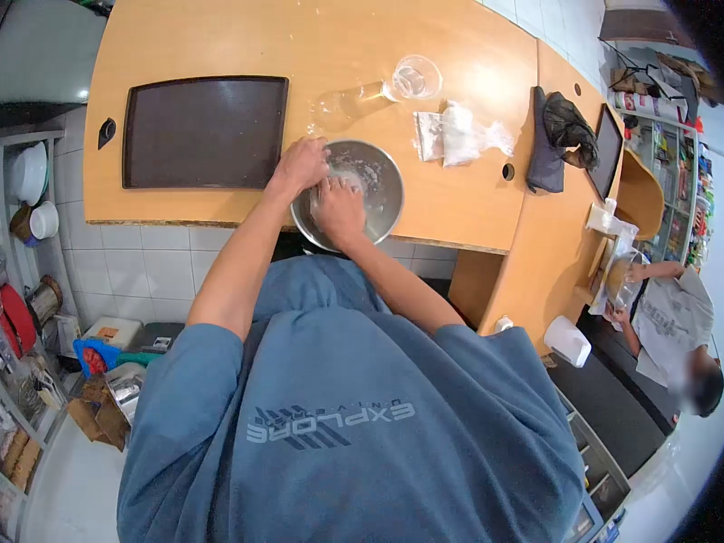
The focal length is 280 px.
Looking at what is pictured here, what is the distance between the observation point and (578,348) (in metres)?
0.831

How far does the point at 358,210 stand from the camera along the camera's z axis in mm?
520

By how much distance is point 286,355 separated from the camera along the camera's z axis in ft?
0.954

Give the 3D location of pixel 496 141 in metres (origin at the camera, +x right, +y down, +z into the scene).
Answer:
(0.308, -0.289, 0.523)

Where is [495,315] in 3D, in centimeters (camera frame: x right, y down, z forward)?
(45.1, 14.4, 84.8)

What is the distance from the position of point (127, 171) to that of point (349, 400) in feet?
2.060

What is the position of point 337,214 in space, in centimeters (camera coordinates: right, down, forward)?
(-4.3, -10.3, 49.7)

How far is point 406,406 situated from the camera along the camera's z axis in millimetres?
230

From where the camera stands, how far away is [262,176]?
0.496 metres

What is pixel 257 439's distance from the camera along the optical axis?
18.9cm

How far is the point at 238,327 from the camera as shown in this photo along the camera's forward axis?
11.30 inches

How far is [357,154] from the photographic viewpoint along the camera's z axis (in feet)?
1.759

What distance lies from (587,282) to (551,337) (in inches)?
12.77

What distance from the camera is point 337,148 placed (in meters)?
0.531

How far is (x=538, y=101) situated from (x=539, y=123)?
0.234 feet
